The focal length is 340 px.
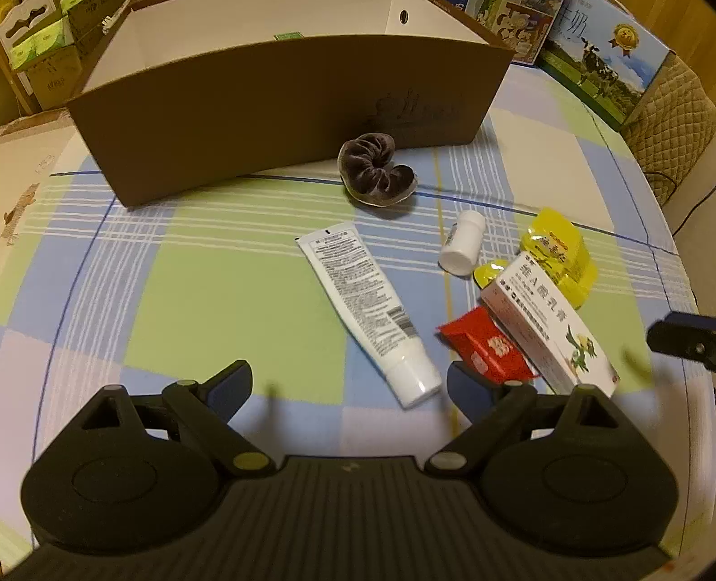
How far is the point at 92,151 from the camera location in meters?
0.165

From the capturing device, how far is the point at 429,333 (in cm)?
22.1

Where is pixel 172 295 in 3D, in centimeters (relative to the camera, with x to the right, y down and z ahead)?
(-12.8, 0.4, 20.8)

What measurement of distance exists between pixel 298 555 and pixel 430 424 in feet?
0.555

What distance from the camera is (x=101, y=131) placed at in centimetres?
15.7

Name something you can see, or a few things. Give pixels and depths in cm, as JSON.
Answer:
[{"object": "big brown box", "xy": [277, 109], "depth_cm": 20.8}, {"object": "white tube", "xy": [368, 307], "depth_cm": 20.7}, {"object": "little white bottle", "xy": [462, 242], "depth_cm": 22.7}, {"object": "small red packet", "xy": [486, 349], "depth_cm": 19.1}]

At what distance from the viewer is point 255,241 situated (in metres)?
0.236

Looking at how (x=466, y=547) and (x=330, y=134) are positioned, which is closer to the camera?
(x=466, y=547)

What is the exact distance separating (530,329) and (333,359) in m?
0.128

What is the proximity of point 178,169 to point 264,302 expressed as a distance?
0.127 metres

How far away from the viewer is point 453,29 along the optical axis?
10.23 inches

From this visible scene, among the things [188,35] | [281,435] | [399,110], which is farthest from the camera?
[188,35]

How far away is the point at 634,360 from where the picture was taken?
0.750 feet

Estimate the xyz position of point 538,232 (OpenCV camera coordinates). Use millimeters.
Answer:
(143, -45, 237)

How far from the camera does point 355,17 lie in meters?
0.345

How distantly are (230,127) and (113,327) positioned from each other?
0.539 ft

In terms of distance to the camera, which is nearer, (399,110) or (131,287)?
(131,287)

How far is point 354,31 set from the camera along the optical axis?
0.366 meters
